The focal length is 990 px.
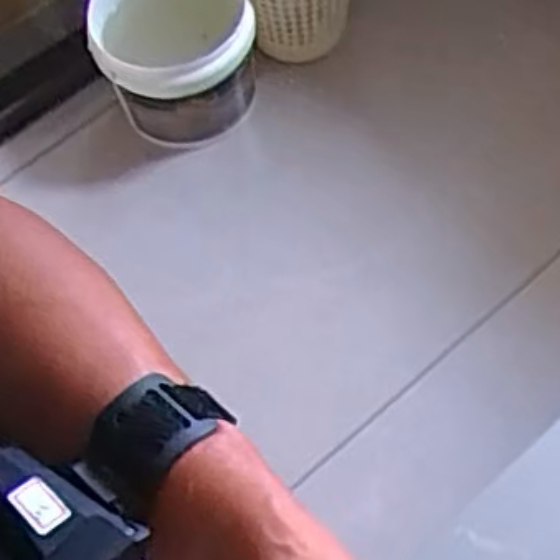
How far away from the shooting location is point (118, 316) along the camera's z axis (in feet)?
1.366

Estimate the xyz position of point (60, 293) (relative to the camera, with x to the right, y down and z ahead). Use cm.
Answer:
(-9.1, 0.6, 41.7)

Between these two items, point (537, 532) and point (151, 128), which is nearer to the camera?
point (537, 532)

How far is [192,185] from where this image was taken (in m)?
1.856

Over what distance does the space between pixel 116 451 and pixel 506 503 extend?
361mm

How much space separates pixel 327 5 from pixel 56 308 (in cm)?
156.0

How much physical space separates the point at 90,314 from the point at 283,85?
156.8cm

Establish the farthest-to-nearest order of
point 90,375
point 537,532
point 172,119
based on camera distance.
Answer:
point 172,119, point 537,532, point 90,375

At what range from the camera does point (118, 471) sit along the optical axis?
0.377 meters

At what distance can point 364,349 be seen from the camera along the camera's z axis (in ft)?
5.346

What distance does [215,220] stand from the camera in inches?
71.79

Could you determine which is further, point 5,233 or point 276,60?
point 276,60

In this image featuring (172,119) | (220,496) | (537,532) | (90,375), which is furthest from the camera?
(172,119)

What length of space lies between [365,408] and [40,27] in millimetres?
900

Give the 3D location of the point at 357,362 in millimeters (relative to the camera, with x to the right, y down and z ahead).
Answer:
(127, 136, 1623)

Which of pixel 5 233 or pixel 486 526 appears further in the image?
pixel 486 526

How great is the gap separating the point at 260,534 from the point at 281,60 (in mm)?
1687

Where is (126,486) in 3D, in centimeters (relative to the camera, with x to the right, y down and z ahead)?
(-5.8, 7.8, 37.4)

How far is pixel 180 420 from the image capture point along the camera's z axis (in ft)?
1.245

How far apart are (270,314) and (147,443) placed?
4.475 feet

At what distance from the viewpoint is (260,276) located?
177.6cm

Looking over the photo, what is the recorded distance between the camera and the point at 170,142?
184.2cm

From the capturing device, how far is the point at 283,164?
183.5 centimetres
